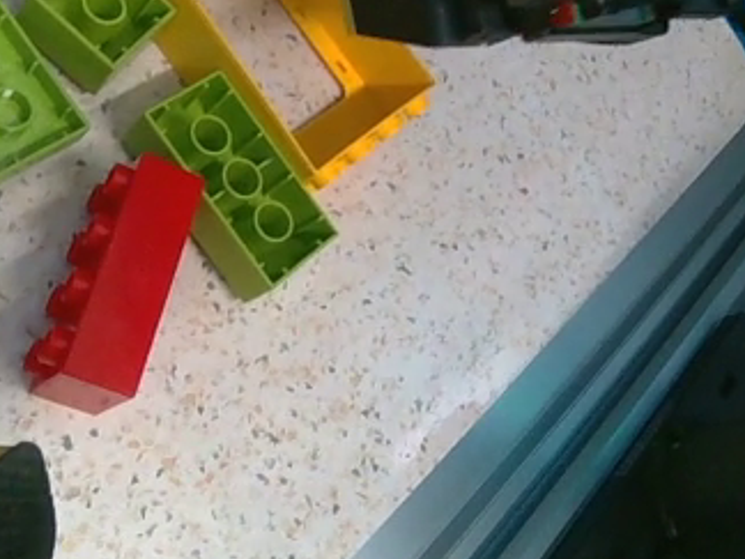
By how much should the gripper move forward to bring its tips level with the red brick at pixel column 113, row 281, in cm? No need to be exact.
12

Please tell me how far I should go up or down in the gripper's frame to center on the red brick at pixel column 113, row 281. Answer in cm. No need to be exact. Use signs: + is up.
-6

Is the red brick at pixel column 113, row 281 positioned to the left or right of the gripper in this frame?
left

